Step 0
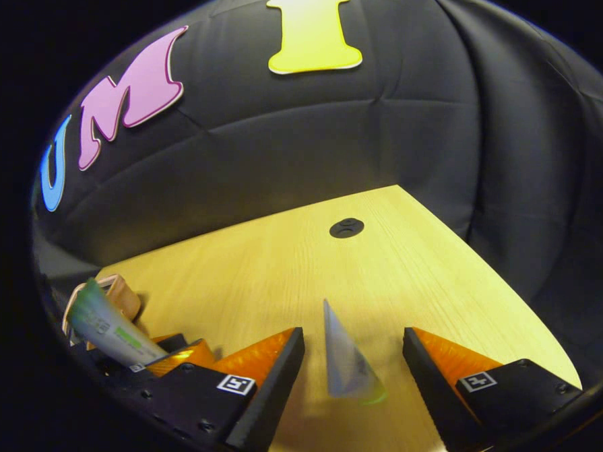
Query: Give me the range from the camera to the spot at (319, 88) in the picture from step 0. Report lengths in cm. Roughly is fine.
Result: ~30 cm.
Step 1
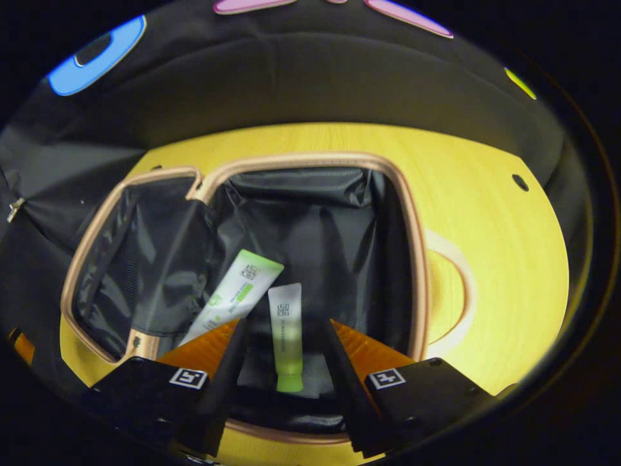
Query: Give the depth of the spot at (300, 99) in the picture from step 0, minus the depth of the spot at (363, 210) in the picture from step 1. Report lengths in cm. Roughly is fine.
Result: 7 cm.
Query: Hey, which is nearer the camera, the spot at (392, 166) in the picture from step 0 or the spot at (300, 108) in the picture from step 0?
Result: The spot at (300, 108) in the picture from step 0.
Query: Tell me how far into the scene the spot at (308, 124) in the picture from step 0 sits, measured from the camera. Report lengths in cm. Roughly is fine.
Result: ~35 cm.
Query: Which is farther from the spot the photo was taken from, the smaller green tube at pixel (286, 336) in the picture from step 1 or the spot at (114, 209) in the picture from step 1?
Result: The spot at (114, 209) in the picture from step 1.
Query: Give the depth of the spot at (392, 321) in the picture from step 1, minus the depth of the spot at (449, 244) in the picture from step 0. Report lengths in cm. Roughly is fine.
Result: -6 cm.
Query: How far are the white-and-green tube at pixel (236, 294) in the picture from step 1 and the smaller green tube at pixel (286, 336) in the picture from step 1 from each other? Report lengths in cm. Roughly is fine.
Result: ~7 cm.
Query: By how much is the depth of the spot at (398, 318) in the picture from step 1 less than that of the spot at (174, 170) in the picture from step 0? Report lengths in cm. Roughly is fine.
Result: 22 cm.
